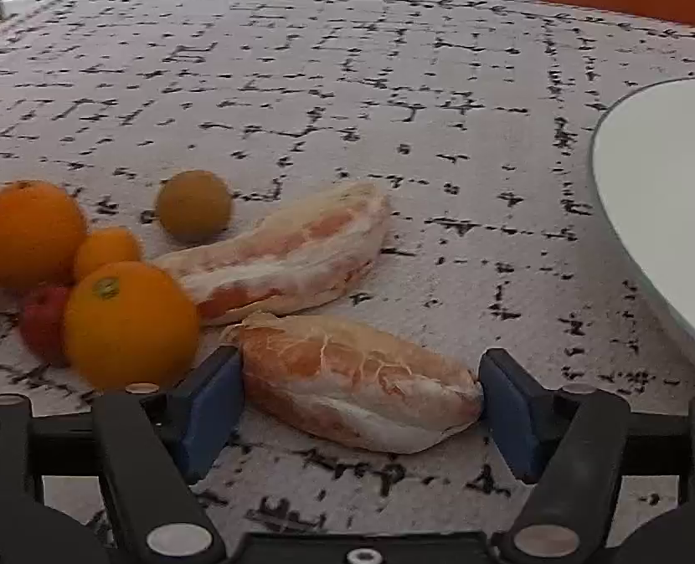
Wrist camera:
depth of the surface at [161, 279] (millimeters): 161
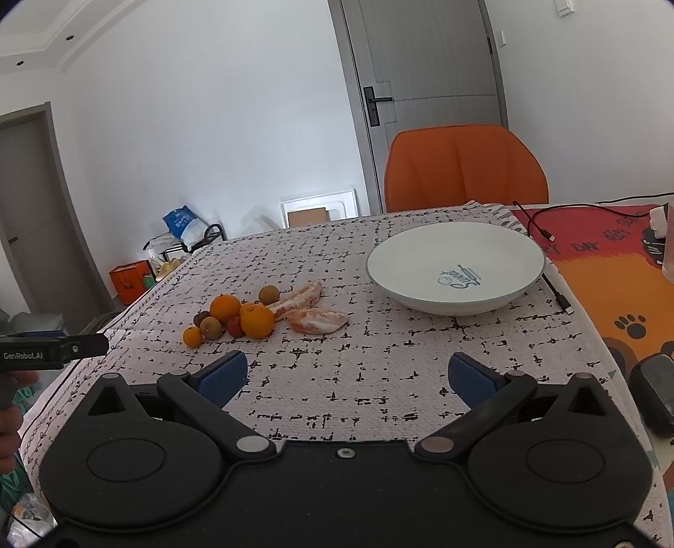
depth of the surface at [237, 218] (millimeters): 1991
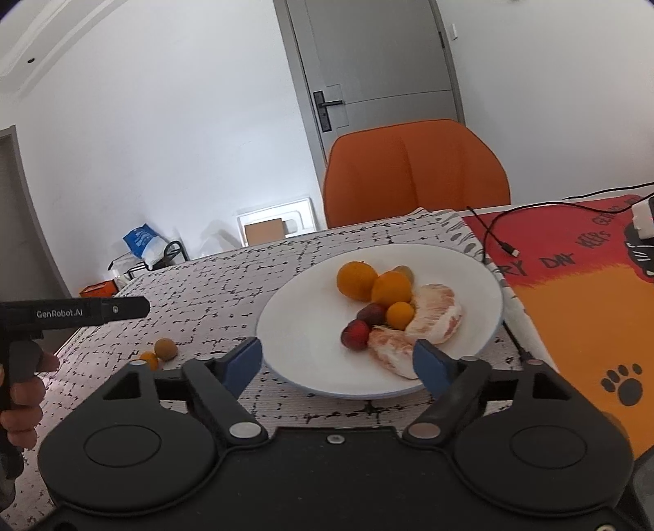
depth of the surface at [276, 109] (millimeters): 1500
